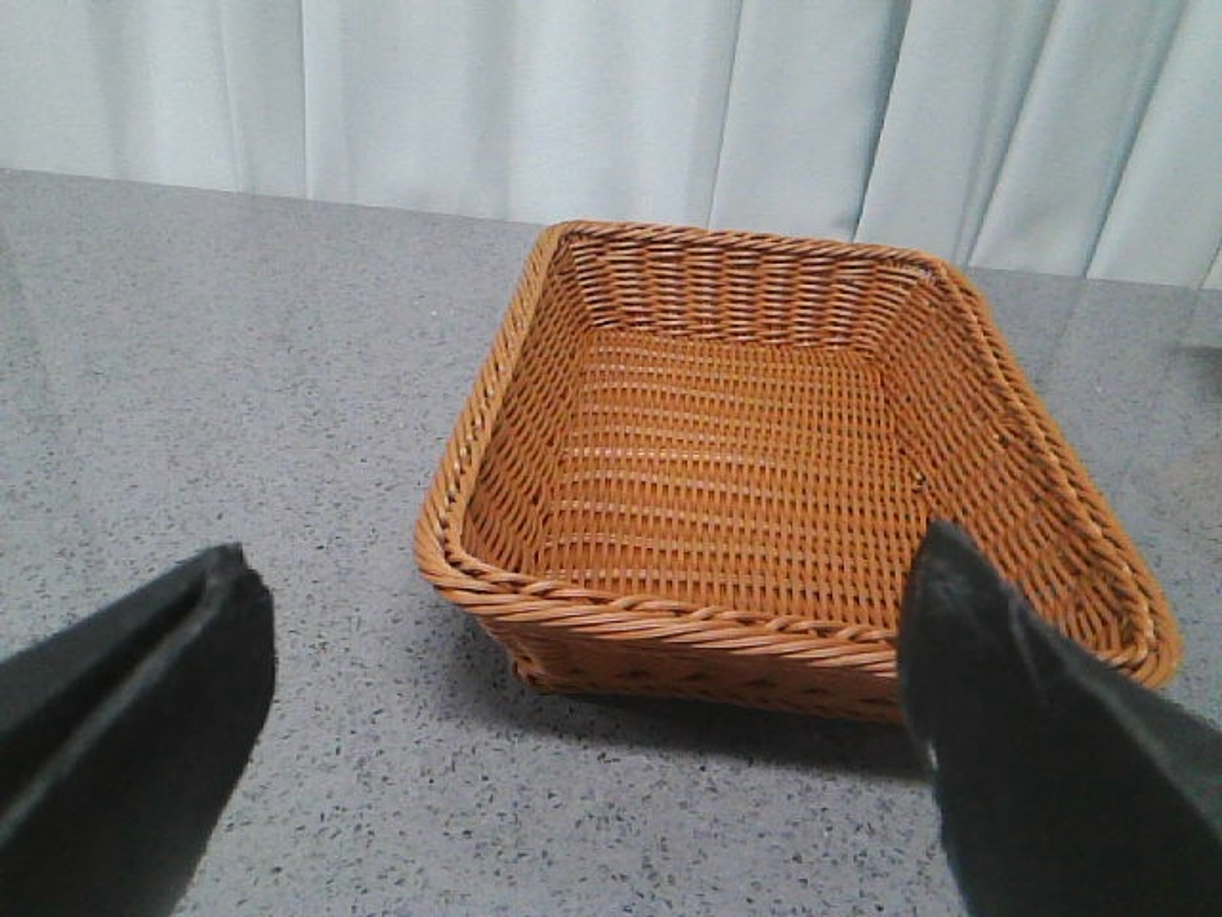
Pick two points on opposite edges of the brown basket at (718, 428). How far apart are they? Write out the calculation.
True size ~ 24.2 cm
Edge pixels: (449, 443), (1103, 502)
Size in the image = sqrt((1103 - 449)**2 + (502 - 443)**2) = 657 px
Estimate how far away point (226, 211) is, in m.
0.705
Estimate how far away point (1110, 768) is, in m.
0.072
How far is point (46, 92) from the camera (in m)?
0.700
